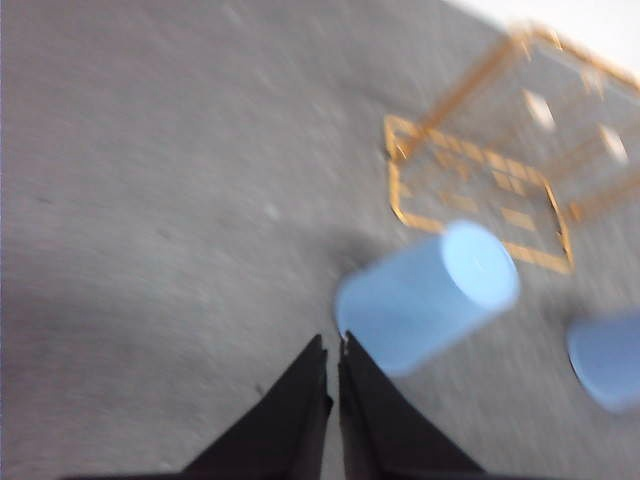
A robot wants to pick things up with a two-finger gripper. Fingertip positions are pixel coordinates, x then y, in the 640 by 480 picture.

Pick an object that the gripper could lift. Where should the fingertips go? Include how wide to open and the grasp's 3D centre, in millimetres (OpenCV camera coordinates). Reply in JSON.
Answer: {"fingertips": [[406, 233], [479, 342]], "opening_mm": 83, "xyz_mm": [70, 30, 293]}

